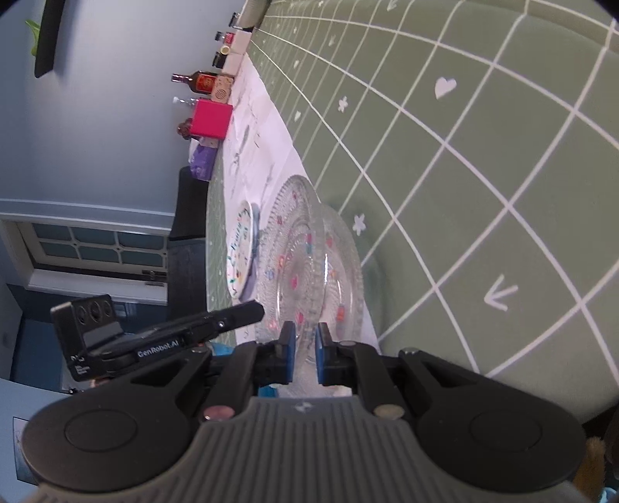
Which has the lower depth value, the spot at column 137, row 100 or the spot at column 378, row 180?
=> the spot at column 378, row 180
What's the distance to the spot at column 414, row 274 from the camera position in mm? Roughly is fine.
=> 136 millimeters
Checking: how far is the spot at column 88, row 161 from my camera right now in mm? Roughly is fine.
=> 1083 millimeters
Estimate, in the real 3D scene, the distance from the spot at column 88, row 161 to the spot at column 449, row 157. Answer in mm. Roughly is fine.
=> 1568 millimeters
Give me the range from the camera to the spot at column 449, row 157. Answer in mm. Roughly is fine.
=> 119 millimeters
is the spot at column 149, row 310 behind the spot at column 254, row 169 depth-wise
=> yes
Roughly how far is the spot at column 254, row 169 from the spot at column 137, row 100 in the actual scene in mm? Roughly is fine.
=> 992 millimeters
